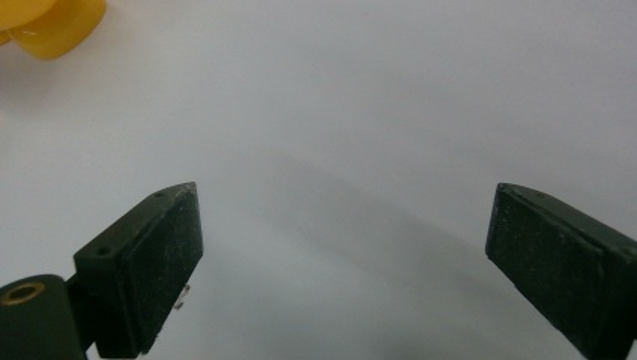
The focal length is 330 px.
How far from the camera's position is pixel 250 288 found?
0.419 ft

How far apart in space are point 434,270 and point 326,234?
0.042 metres

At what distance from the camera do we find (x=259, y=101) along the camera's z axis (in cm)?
15.2

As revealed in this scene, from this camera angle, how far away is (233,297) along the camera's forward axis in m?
0.128

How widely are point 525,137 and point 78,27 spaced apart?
0.226 meters

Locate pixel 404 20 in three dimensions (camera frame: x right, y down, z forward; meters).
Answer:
(0.041, -0.075, 0.152)

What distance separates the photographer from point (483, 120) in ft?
0.436

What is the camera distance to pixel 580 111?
5.05 inches

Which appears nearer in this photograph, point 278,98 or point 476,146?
point 476,146

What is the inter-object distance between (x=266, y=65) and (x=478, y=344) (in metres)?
0.145

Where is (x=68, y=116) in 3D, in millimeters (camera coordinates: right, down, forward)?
(-128, -33, 167)

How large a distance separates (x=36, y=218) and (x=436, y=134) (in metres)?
0.185

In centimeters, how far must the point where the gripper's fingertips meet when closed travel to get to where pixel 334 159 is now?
3.0

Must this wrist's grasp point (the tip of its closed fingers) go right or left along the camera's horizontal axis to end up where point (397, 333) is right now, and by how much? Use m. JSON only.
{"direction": "right", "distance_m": 0.019}

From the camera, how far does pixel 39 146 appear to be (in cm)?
16.4

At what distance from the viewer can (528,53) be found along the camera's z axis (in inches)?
5.45

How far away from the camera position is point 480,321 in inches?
4.44

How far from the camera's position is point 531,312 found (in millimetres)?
111

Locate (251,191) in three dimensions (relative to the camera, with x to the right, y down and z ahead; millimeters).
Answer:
(-28, 5, 140)

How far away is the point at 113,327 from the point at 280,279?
0.071 meters

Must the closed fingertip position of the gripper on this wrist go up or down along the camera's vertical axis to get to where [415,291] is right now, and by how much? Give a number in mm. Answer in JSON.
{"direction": "down", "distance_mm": 34}

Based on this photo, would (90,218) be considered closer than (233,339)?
No

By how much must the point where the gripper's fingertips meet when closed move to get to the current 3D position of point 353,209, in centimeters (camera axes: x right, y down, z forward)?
(0.5, 0.5, 1.8)

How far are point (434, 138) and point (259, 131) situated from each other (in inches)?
2.99

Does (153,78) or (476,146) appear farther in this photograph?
(153,78)
